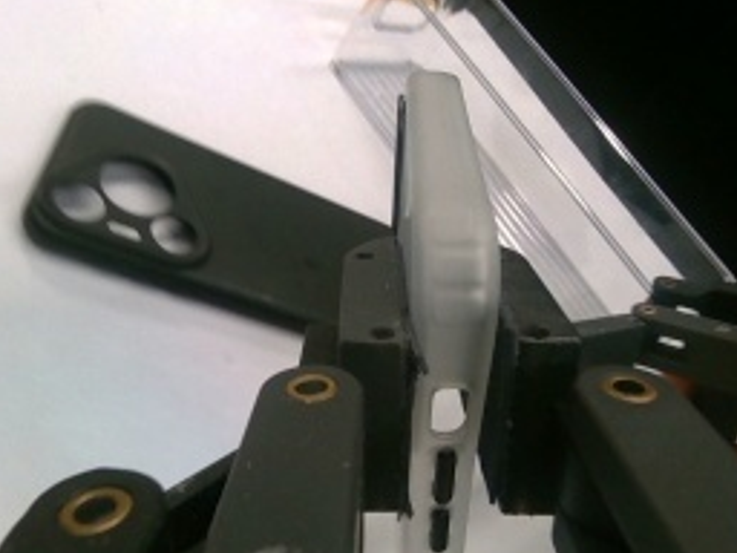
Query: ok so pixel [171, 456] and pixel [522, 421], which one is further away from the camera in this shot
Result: Pixel [171, 456].
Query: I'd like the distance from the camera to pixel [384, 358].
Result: 0.080 m.
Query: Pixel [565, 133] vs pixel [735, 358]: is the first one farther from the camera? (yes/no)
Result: Yes.
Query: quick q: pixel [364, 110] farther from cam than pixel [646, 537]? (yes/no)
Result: Yes.
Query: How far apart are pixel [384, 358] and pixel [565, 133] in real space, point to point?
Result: 0.363 m.
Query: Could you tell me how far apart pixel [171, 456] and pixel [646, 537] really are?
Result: 0.177 m.
